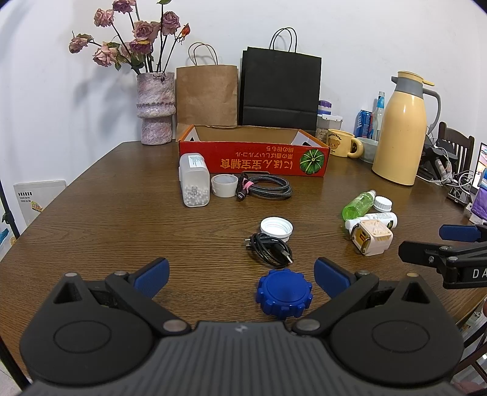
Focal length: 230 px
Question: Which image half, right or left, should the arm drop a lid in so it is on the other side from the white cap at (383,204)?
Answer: Left

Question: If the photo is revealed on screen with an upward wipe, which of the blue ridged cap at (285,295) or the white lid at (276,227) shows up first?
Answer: The blue ridged cap

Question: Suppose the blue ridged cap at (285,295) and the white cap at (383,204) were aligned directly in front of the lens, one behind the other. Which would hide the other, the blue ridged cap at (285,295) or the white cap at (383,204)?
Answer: The blue ridged cap

